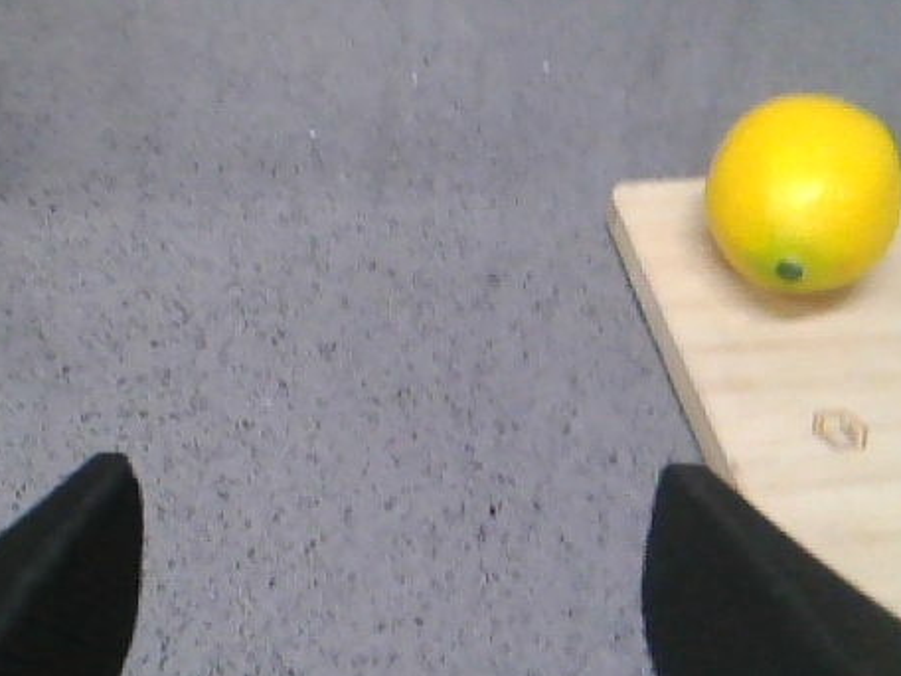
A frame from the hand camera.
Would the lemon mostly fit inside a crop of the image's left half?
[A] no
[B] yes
A
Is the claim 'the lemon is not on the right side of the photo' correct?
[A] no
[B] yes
A
